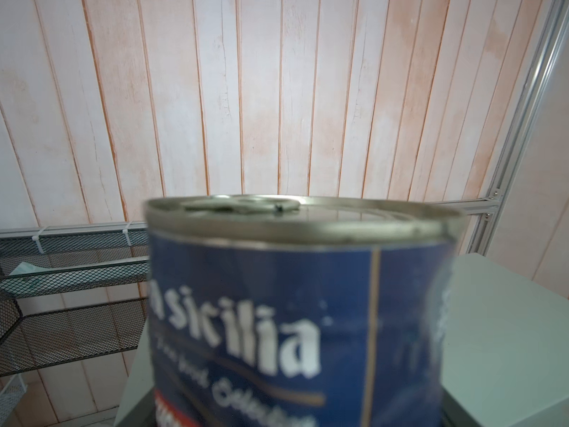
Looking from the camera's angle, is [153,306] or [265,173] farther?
[265,173]

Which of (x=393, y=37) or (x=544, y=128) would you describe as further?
(x=544, y=128)

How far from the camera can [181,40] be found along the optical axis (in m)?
0.38

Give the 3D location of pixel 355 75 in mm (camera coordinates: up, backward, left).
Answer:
(252, -473, -140)

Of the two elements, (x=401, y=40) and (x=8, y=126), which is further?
(x=401, y=40)

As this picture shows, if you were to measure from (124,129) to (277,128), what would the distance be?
24.9 cm

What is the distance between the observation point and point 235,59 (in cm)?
40.7

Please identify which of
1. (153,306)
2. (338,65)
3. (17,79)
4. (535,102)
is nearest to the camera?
(153,306)

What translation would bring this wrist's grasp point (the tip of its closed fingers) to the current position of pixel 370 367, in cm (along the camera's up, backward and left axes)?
(2.3, 4.4, -1.5)

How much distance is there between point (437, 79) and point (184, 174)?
0.56 metres

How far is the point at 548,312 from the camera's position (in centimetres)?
28.6

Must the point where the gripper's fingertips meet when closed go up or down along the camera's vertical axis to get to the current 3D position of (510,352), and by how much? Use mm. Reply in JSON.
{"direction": "down", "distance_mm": 79}

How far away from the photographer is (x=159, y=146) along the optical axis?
1.340 feet

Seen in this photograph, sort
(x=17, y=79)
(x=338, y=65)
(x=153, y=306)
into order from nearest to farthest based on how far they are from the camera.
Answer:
(x=153, y=306) < (x=17, y=79) < (x=338, y=65)

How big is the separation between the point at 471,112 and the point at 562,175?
0.25 m

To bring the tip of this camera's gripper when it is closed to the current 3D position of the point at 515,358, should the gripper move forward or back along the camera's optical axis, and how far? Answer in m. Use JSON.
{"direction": "forward", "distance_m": 0.135}

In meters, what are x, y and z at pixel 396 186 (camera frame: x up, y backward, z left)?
(0.060, -0.581, -0.276)

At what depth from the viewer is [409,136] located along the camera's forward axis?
0.55 metres

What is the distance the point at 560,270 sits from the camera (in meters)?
0.55

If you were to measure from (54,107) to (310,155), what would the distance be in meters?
0.40

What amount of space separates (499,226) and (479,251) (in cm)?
8.5

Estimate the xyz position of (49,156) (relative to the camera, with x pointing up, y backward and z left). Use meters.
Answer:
(0.078, -0.366, 0.344)

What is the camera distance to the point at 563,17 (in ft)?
1.67

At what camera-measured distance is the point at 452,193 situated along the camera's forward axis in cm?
63.6

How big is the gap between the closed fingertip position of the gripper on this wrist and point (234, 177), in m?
0.40

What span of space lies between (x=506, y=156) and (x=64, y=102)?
0.94 m

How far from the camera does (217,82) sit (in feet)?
1.34
